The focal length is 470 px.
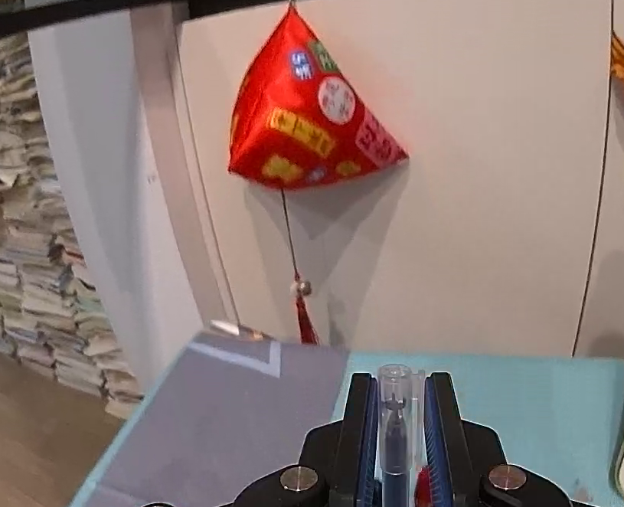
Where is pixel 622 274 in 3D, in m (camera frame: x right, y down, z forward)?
(0.382, 0.025, 0.496)

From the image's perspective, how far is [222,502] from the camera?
0.975ft

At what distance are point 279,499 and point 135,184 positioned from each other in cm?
61.2

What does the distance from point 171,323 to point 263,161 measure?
41.4 cm

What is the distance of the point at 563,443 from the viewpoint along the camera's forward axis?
0.937 ft

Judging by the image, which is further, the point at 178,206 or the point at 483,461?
the point at 178,206

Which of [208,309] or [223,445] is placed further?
[208,309]

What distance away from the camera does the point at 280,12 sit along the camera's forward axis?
1.632 feet

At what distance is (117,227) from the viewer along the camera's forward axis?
2.207 feet

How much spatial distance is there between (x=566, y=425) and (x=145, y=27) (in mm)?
619

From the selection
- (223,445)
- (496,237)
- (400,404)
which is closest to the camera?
(400,404)

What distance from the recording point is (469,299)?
592 millimetres

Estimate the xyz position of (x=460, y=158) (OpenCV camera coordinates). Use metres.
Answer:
(0.165, -0.108, 0.507)

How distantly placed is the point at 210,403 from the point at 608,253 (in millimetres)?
475

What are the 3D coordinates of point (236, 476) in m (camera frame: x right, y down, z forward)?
(-0.060, 0.160, 0.315)

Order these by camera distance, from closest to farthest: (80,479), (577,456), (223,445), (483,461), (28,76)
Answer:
(483,461) → (577,456) → (223,445) → (28,76) → (80,479)

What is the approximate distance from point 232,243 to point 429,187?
30.1 centimetres

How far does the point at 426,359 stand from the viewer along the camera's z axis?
1.299ft

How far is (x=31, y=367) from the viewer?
1297 mm

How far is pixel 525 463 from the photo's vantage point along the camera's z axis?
0.916 ft

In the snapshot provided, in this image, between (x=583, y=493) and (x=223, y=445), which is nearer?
(x=583, y=493)

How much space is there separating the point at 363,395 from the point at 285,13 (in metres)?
0.499

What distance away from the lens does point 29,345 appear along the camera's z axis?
1221 millimetres
